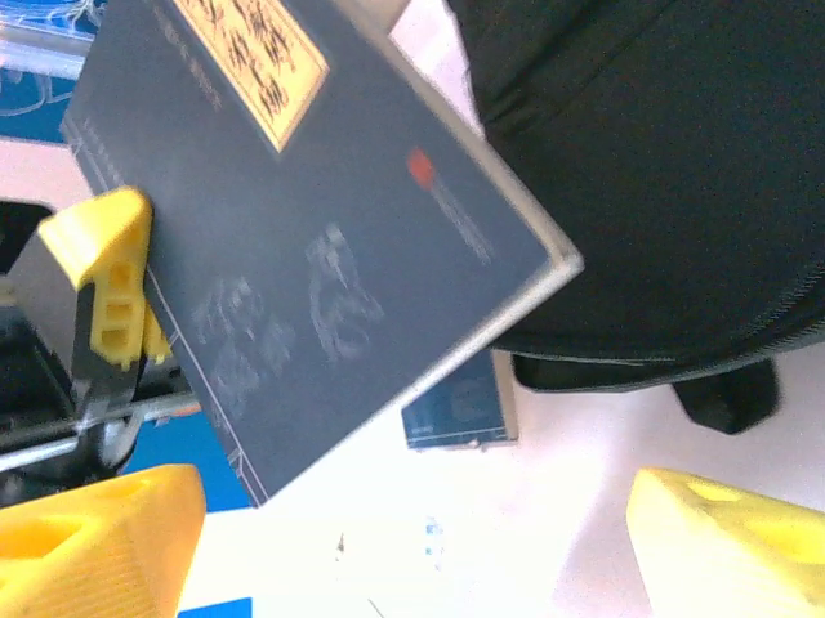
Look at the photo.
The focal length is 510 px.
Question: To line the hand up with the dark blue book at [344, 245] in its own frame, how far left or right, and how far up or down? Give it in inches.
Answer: 0.7 inches left; 1.1 inches up

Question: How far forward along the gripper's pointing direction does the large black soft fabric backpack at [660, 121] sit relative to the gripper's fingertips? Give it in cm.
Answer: 16.9 centimeters

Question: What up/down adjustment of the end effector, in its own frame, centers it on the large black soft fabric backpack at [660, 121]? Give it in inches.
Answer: 1.8 inches up

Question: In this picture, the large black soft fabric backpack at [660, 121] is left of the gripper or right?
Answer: Right

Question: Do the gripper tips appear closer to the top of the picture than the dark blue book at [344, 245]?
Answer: No

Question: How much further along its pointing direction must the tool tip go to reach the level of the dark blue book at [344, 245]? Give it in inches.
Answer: 2.2 inches

